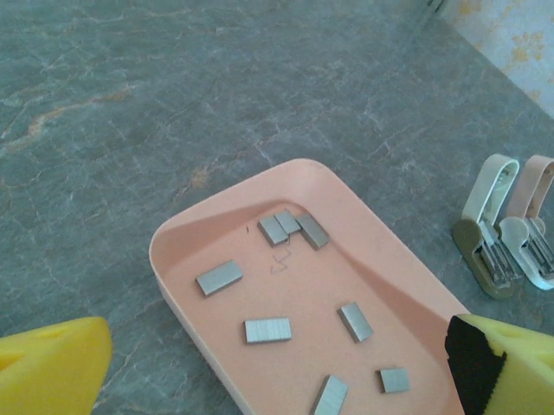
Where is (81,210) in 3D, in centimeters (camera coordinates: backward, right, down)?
(-20.6, -11.6, 0.1)

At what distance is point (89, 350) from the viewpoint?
0.086 m

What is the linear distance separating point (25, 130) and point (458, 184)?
371mm

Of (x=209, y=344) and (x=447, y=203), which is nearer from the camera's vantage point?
(x=209, y=344)

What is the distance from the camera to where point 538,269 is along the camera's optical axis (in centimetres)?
29.0

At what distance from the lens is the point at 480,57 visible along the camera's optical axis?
0.568 m

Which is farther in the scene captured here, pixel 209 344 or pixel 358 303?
pixel 358 303

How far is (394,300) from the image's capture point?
0.226 meters

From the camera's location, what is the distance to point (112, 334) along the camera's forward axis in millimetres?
174

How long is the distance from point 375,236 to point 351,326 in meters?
0.058

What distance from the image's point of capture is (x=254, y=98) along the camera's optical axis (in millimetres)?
318

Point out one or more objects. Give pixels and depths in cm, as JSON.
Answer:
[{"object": "stapler", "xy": [506, 233], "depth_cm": 30.3}, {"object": "salmon-pink tray", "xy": [186, 238], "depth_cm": 19.2}]

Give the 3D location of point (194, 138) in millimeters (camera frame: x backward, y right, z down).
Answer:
(-266, -61, -54)

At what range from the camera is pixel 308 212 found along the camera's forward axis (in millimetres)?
251

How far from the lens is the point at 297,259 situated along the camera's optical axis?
0.230 m

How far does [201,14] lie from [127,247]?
29.4cm

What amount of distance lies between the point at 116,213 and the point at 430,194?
26.8 centimetres

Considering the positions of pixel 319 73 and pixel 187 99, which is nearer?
pixel 187 99
